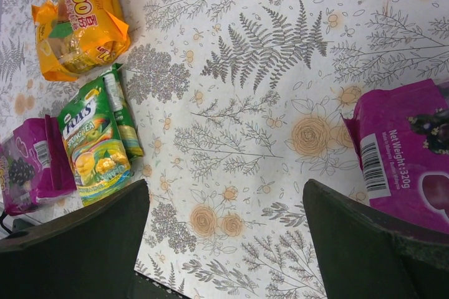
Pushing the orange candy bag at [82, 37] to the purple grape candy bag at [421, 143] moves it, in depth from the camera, closer
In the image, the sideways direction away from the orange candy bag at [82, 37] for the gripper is right.
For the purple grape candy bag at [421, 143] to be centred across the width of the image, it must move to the left.
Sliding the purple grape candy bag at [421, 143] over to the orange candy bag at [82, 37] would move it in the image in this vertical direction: up.
